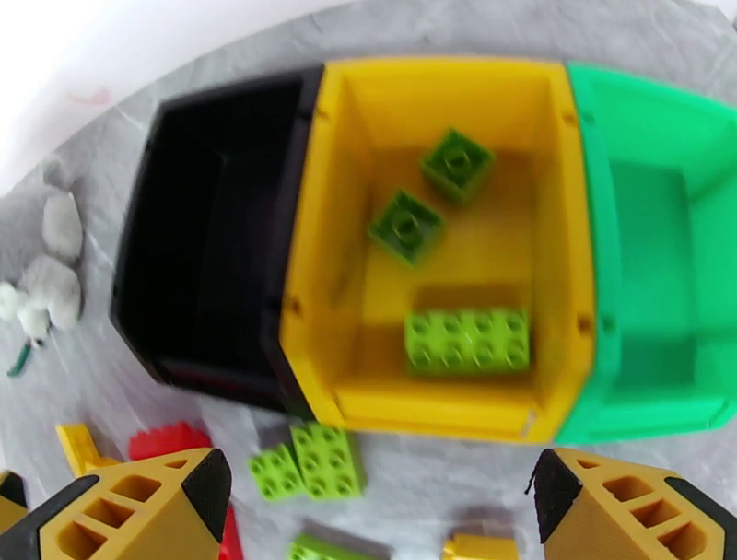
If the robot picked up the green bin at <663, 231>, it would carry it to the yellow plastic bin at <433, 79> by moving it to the left in the frame.
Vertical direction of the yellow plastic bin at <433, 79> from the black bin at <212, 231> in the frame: up
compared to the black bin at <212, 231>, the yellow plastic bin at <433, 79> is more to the right in this shot.
